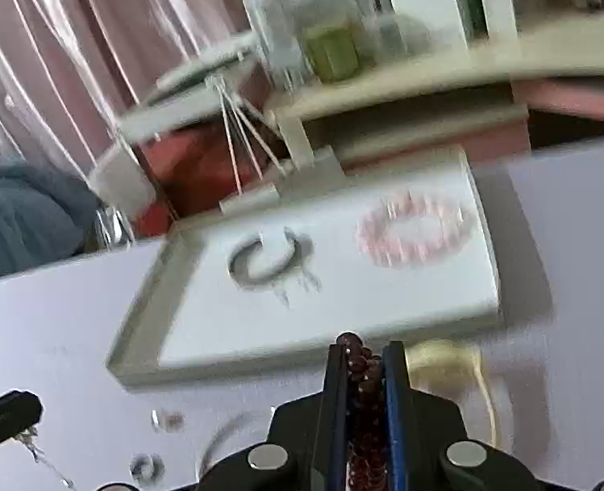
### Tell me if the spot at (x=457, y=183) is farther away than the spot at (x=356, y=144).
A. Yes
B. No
B.

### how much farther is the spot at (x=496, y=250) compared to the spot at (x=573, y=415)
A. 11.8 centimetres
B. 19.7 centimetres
A.

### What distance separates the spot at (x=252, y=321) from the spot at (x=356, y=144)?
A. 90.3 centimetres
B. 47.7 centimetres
B.

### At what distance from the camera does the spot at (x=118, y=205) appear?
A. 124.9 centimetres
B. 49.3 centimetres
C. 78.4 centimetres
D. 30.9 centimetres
C.

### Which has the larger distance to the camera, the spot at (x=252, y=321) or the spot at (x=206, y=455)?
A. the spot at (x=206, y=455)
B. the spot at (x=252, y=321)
B.

